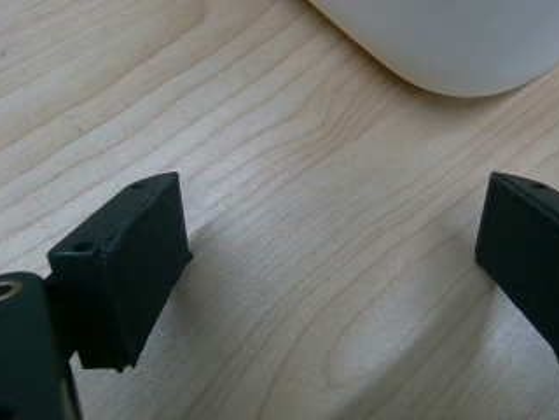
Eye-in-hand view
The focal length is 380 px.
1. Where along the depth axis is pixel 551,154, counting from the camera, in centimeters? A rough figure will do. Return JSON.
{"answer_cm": 11}
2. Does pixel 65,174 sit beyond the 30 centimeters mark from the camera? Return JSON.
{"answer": false}
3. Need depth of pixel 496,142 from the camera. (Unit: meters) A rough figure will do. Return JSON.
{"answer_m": 0.11}
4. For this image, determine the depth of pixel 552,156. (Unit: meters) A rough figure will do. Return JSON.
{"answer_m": 0.11}
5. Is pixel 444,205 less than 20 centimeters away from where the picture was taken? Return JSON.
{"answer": true}
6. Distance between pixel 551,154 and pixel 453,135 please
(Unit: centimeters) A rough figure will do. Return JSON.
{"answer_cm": 3}
